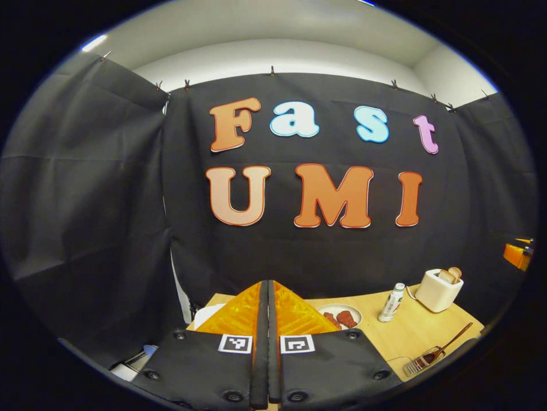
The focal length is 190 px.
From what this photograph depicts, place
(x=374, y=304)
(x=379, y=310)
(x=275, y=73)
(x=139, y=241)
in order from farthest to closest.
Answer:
1. (x=275, y=73)
2. (x=139, y=241)
3. (x=374, y=304)
4. (x=379, y=310)

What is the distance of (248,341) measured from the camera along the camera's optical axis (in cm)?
5.8

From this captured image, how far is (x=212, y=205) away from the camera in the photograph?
876 millimetres

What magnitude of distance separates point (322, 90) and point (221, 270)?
1242mm

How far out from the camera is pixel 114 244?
54.2 cm

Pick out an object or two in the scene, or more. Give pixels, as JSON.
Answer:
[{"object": "pale wooden table", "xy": [413, 331]}]

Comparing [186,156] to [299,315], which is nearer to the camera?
[299,315]

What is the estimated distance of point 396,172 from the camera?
0.719 m

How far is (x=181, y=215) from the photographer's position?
0.915 meters

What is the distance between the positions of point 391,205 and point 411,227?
185 millimetres

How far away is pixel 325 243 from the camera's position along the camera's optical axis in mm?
789

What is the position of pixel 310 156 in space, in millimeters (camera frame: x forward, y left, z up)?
(783, -169, 249)

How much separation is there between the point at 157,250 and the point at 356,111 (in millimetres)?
1323

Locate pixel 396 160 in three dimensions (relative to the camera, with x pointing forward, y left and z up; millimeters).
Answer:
(716, -604, 249)

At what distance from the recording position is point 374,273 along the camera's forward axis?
75.2 centimetres

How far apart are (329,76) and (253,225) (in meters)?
1.025

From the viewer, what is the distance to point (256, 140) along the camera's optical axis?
81.9 cm

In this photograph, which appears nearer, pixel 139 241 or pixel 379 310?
pixel 379 310
